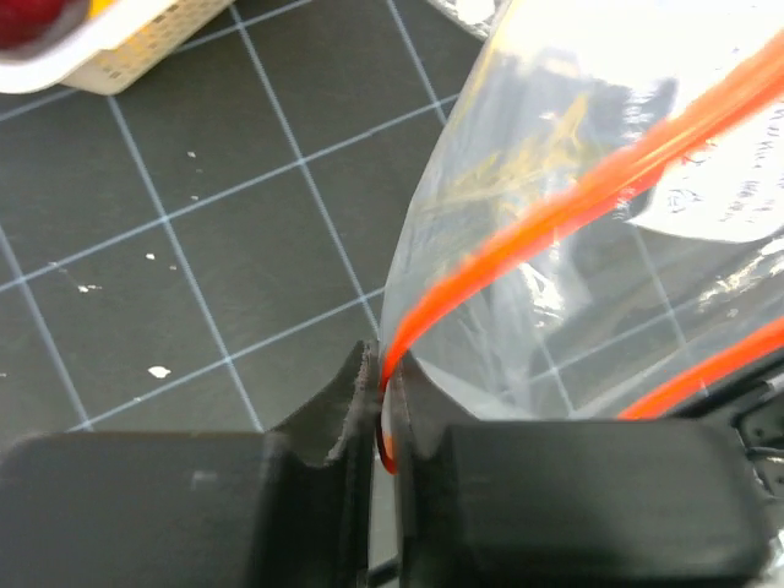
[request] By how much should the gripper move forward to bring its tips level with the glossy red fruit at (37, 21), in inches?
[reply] approximately 6.3 in
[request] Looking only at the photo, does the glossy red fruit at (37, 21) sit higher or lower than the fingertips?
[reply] higher
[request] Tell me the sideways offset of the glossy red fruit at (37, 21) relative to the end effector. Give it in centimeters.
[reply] 16.1 cm to the left
